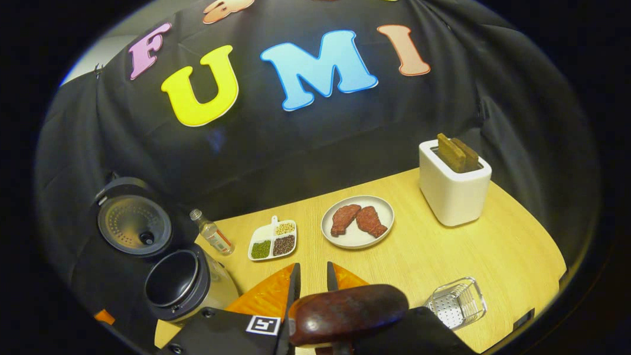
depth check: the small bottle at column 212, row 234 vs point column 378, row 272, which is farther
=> small bottle at column 212, row 234
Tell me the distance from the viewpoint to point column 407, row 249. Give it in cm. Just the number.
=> 37.3
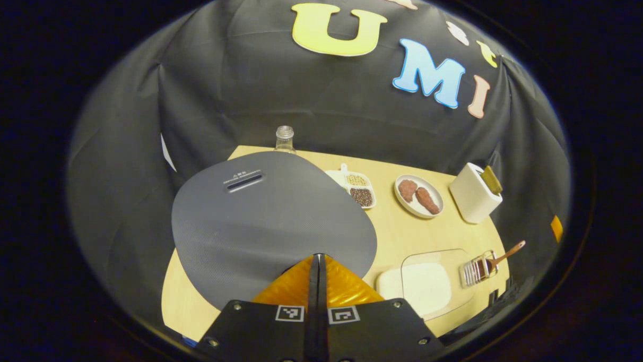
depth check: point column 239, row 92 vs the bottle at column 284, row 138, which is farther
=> point column 239, row 92
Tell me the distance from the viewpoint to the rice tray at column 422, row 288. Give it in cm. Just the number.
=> 27.9
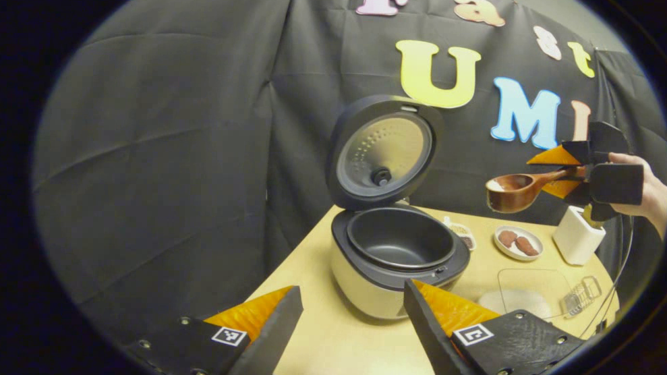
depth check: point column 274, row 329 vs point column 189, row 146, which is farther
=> point column 189, row 146
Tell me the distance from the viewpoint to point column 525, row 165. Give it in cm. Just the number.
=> 67.8
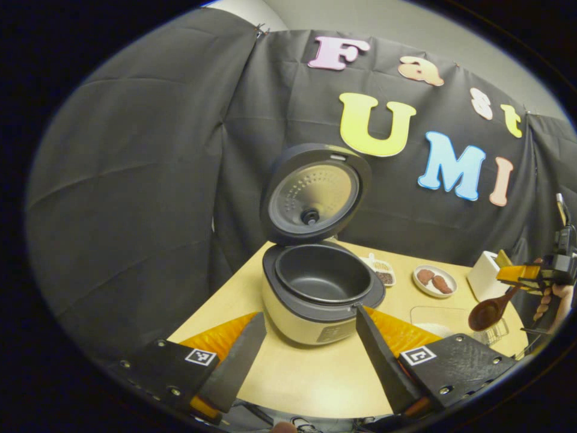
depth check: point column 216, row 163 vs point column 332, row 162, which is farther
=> point column 216, row 163
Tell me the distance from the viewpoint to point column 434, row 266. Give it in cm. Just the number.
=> 69.4
